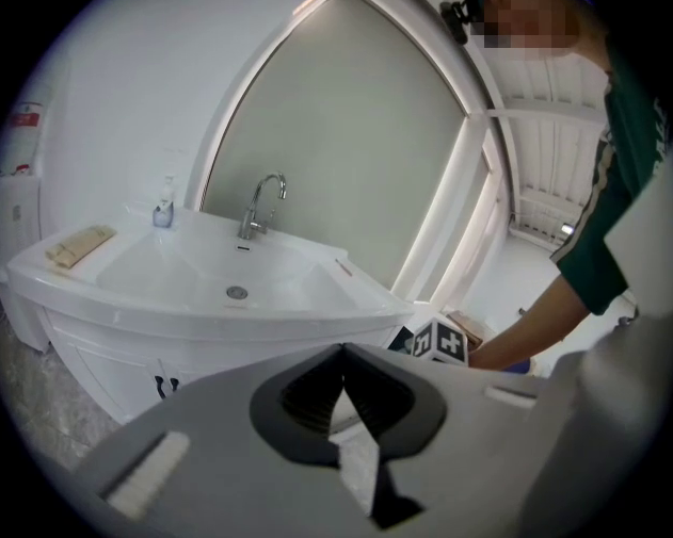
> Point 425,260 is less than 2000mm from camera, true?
Yes.
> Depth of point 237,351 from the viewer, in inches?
10
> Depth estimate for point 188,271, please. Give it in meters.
0.40
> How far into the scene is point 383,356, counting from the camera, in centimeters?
8
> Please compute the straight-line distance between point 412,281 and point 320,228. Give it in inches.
39
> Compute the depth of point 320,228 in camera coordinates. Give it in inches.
35
